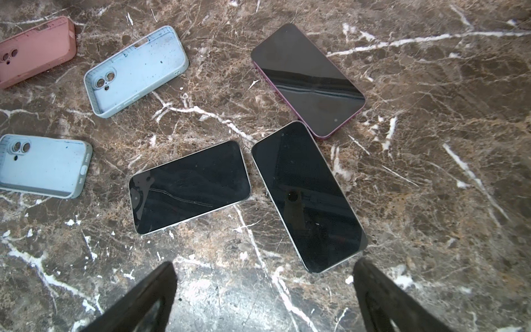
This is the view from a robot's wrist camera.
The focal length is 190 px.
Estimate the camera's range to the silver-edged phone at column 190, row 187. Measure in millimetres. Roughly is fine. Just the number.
223

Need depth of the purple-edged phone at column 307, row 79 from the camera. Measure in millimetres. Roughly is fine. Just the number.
223

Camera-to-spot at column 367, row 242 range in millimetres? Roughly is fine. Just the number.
185

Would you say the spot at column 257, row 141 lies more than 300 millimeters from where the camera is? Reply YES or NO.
NO

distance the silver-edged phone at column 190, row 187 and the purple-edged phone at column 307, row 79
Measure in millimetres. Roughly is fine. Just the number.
186

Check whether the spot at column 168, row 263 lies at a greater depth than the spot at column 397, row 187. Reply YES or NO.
NO

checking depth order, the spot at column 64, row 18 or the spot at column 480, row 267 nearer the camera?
spot at column 480, row 267

